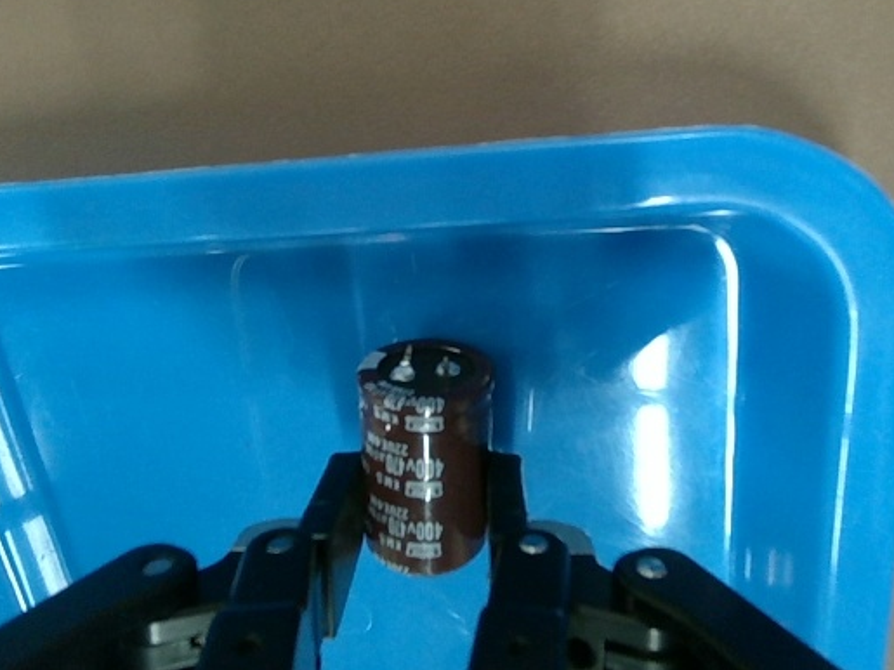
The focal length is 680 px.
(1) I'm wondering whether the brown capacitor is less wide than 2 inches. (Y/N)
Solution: Y
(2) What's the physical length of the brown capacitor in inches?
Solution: 2.0 inches
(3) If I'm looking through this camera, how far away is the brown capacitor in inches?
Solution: 5.4 inches
